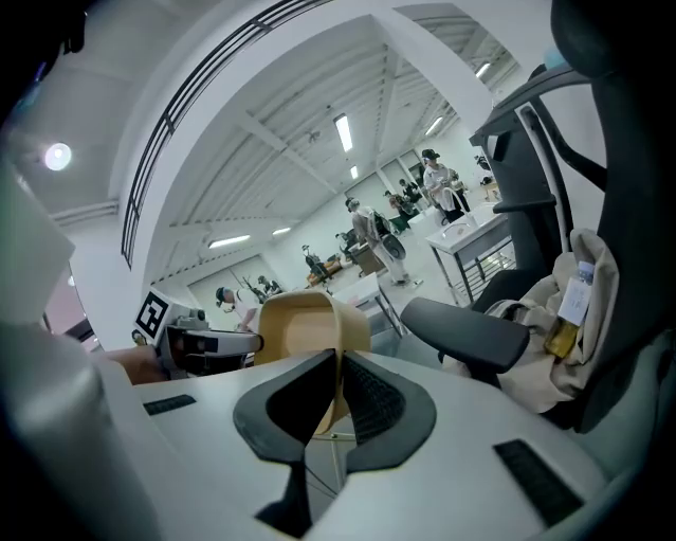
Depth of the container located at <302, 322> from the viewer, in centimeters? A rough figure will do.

It's roughly 18 centimeters from the lens.

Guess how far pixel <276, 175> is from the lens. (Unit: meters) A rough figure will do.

Approximately 2.65 meters.

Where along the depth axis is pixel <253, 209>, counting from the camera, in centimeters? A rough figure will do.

It's roughly 325 centimeters from the lens.

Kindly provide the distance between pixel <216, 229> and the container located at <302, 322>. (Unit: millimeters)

About 3374 millimeters apart.

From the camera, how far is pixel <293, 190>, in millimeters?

About 3697 millimeters from the camera.

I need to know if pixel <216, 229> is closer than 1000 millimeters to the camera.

No

